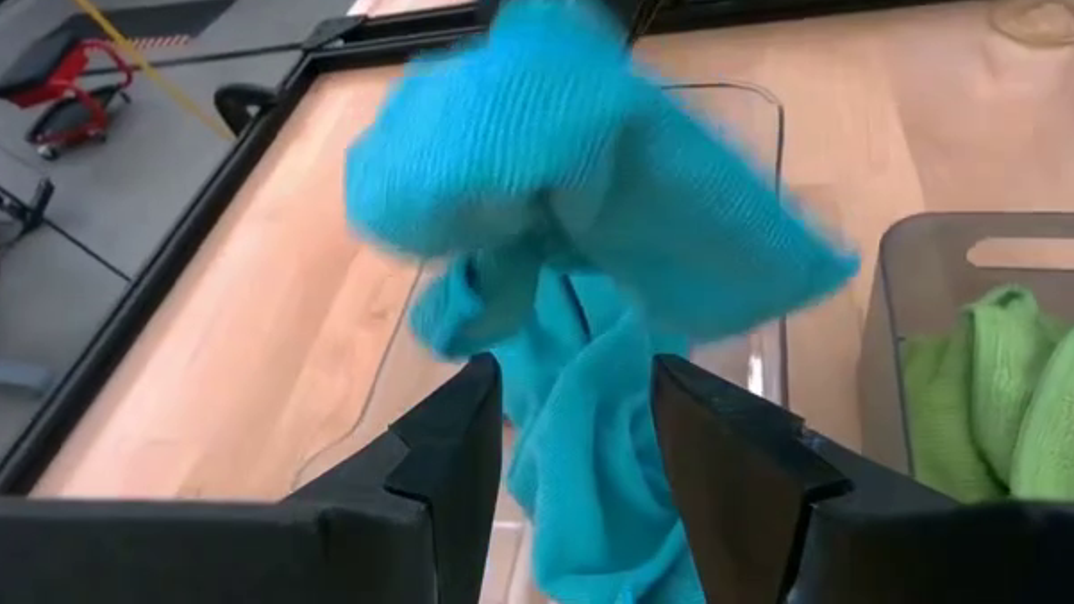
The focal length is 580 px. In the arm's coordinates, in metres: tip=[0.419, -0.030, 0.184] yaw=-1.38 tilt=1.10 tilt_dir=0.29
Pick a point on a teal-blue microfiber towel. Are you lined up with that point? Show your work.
Teal-blue microfiber towel: at (540, 174)
Spot straight below the gripper: below the image
Gap right in the image ≈ -0.001 m
Gap up in the image ≈ 0.035 m
Image right, in the arm's axes = (cos(yaw), sin(yaw)) = (cos(-1.38), sin(-1.38)) = (0.190, -0.982)
Image up, in the arm's axes = (-sin(yaw), cos(yaw)) = (0.982, 0.190)
Move = gap right * image right + gap up * image up = -0.001 * (0.190, -0.982) + 0.035 * (0.982, 0.190) = (0.034, 0.008) m
Target = tip + move = (0.419, -0.030) + (0.034, 0.008) = (0.453, -0.022) m
Length of the move = sqrt(0.034^2 + 0.008^2) = 0.035 m
Lined up (within 0.02 m)? 0.035 >= 0.02, so no
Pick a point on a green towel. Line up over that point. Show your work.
Green towel: at (996, 388)
Spot straight below the gripper: below the image
Gap right in the image ≈ 0.139 m
Gap up in the image ≈ 0.053 m
Image right, in the arm's axes = (cos(yaw), sin(yaw)) = (cos(-1.38), sin(-1.38)) = (0.190, -0.982)
Image up, in the arm's axes = (-sin(yaw), cos(yaw)) = (0.982, 0.190)
Move = gap right * image right + gap up * image up = 0.139 * (0.190, -0.982) + 0.053 * (0.982, 0.190) = (0.078, -0.126) m
Target = tip + move = (0.419, -0.030) + (0.078, -0.126) = (0.497, -0.156) m
Length of the move = sqrt(0.078^2 + (-0.126)^2) = 0.148 m
Lined up already (within 0.02 m)? 0.148 >= 0.02, so no
